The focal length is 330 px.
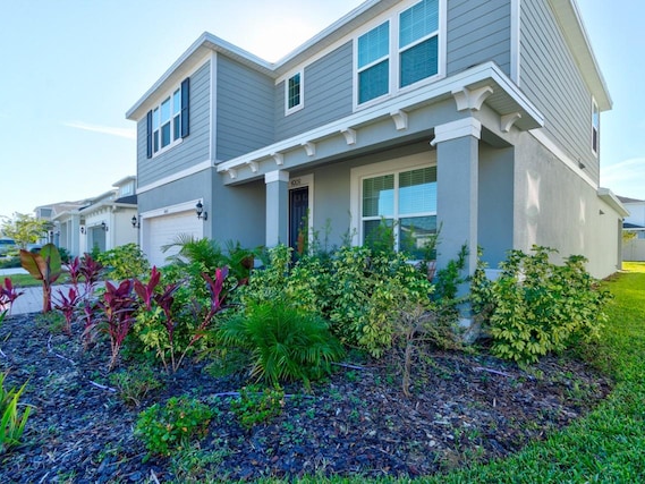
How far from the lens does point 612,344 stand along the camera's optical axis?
163 inches

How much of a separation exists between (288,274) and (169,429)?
2802 mm

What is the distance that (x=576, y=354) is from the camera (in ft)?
12.5

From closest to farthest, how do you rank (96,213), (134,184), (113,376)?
1. (113,376)
2. (96,213)
3. (134,184)

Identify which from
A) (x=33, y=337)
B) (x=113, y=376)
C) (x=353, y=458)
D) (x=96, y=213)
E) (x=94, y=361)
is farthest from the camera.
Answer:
(x=96, y=213)

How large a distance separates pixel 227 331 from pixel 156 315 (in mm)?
778

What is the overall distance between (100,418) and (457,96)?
4.91 metres

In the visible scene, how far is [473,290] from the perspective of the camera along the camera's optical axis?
13.2 ft

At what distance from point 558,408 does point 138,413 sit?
11.2ft

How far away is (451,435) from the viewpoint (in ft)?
7.57

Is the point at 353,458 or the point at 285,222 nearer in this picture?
the point at 353,458

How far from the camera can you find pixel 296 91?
8.81m

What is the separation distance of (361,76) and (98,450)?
7238mm

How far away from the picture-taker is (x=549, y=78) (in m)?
6.24

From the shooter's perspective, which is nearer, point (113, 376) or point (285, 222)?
point (113, 376)

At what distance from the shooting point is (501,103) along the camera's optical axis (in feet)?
14.3

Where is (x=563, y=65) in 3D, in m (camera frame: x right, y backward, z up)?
(5.45, -7.15, 3.99)

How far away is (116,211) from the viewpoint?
14.3 metres

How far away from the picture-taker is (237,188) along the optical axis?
867 cm

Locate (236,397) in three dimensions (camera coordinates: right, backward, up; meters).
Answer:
(-0.73, -2.84, -1.32)

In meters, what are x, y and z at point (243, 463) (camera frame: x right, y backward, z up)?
(-0.49, -2.06, -1.37)

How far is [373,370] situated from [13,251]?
30599 mm
